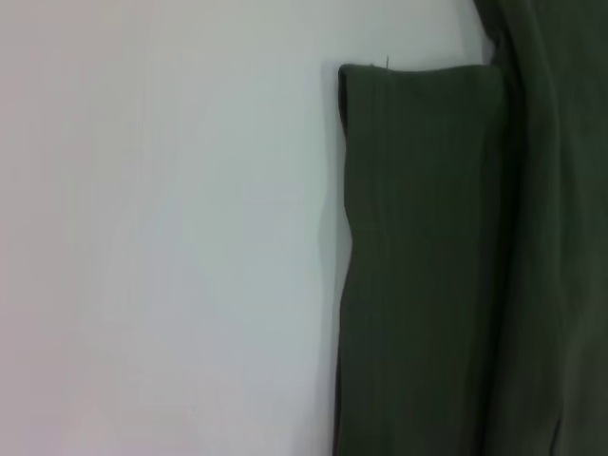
Please give distance of the spot at pixel <422, 351> from the spot at pixel <573, 413>. [mm] Answer in a sentence. The distance separating the spot at pixel <422, 351> and the spot at pixel <573, 413> is roughly 75 mm.
Let me know the depth of the spot at pixel <15, 48>. [mm] Answer in a sentence. The camera is separated from the spot at pixel <15, 48> by 195 mm.
Need the closer of the spot at pixel <573, 413> and the spot at pixel <167, 367> to the camera. Answer in a sentence. In the depth comparison of the spot at pixel <573, 413> and the spot at pixel <167, 367>, the closer one is the spot at pixel <167, 367>.
Find out if the spot at pixel <422, 351> is farther than 400 mm from the camera
Answer yes or no. No
Quick one: depth of the spot at pixel <484, 364> (mm)? Answer in a sentence. The range from the camera to the spot at pixel <484, 364> is 240 mm.
How far does the spot at pixel <315, 78> lie from the point of view of this shot (mm)? Answer in a sentence. Measured from the camera, the spot at pixel <315, 78> is 241 mm away.
How far does the spot at pixel <249, 259> lie from the point of view of this shot (mm)? Answer in a sentence. Seen from the camera, the spot at pixel <249, 259> lies at a depth of 210 mm.
